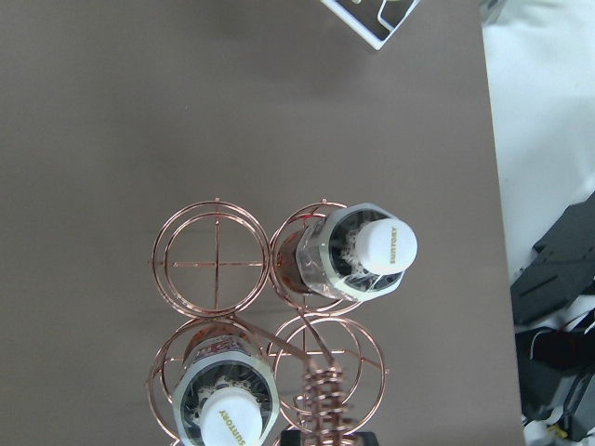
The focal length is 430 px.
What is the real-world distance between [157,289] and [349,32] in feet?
1.29

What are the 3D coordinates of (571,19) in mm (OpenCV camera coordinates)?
(474, -359, 745)

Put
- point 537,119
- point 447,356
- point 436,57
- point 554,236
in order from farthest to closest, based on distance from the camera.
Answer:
point 537,119
point 554,236
point 436,57
point 447,356

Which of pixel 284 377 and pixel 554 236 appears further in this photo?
pixel 554 236

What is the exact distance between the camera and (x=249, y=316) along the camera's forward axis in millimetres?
483

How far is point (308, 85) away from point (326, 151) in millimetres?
87

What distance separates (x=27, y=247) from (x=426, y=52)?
531mm

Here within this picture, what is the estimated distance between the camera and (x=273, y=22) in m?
0.54

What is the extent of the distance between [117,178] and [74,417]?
25.3 cm

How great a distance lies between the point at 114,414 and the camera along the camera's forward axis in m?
0.45

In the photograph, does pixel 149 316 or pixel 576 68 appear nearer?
pixel 149 316

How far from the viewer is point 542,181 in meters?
0.69

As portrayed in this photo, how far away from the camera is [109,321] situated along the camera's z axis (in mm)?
458

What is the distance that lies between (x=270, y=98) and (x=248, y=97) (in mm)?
26

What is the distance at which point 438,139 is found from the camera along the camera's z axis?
21.78 inches

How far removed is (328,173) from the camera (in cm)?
52.3

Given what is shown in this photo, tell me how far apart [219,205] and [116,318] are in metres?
0.16

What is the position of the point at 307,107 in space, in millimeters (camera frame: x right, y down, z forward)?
(11, -145, 529)

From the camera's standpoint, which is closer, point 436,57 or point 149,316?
point 149,316

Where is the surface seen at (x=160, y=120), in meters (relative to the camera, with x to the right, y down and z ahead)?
(-0.158, -0.121, 0.497)

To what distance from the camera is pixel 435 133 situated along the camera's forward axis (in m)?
0.55

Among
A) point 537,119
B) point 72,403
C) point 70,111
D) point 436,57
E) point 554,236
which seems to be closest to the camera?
point 72,403

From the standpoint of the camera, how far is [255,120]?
1.693 ft
